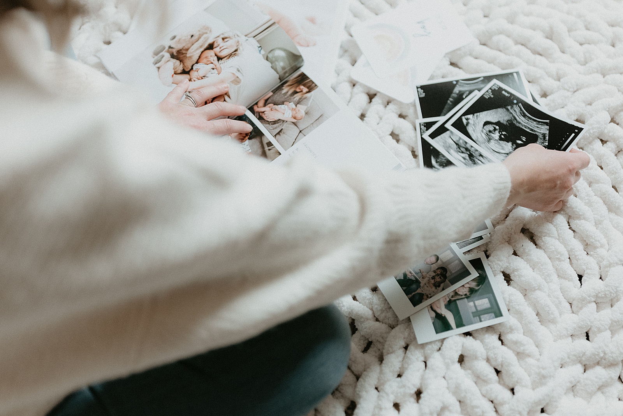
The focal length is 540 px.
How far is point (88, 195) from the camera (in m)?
0.23
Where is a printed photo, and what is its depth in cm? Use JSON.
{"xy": [510, 123], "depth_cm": 46.8}
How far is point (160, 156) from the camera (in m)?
0.23
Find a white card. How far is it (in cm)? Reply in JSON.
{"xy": [397, 79], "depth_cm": 49.8}
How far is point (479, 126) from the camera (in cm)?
47.2
